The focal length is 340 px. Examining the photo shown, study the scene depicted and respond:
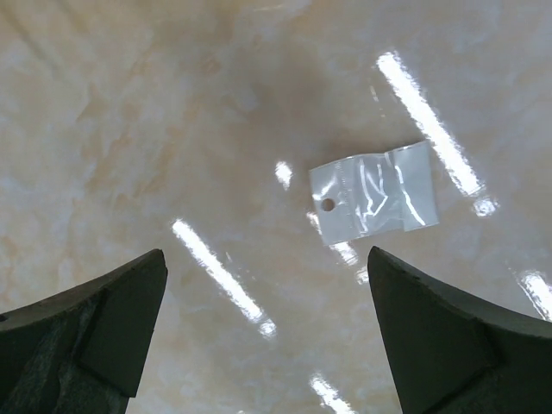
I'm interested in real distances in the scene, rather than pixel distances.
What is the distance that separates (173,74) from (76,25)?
0.065 m

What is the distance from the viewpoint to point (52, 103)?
0.214 metres

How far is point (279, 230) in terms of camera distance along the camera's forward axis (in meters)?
0.216

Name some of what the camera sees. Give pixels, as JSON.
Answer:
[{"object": "small clear plastic bag", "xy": [373, 200]}]

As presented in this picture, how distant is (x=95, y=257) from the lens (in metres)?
0.248

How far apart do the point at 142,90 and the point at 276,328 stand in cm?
18.0

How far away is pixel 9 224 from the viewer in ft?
0.827

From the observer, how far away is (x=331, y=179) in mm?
199

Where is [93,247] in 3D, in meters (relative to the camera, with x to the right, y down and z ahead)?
(-0.133, 0.027, 0.245)

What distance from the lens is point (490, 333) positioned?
0.222ft

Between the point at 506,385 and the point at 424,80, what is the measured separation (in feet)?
0.506

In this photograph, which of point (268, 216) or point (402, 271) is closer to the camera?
point (402, 271)

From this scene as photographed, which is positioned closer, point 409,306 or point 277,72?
point 409,306

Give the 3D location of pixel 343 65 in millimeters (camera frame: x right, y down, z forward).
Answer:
(36, -77, 179)

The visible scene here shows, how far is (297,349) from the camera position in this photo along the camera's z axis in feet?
0.801

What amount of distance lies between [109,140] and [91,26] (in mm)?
66

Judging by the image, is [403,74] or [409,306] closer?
[409,306]

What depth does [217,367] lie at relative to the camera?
0.861 ft
